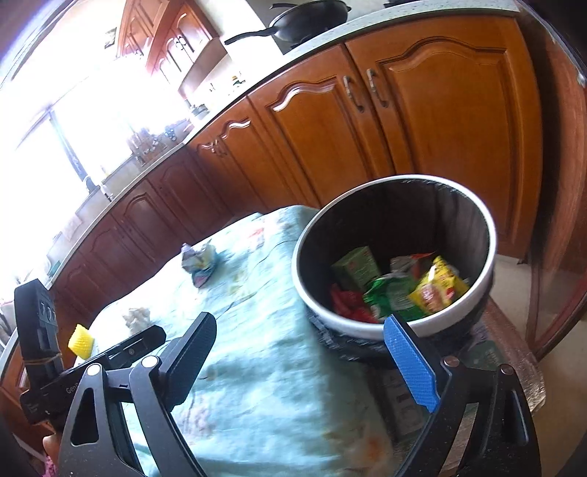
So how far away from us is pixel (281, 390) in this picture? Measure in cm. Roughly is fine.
About 16 cm

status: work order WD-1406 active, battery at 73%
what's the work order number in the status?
WD-1406

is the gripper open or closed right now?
it's open

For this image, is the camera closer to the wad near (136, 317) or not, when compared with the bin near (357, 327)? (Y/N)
N

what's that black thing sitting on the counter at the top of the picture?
it's a black frying pan.

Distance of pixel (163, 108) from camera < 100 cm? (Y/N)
N

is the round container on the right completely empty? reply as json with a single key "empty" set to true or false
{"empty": false}

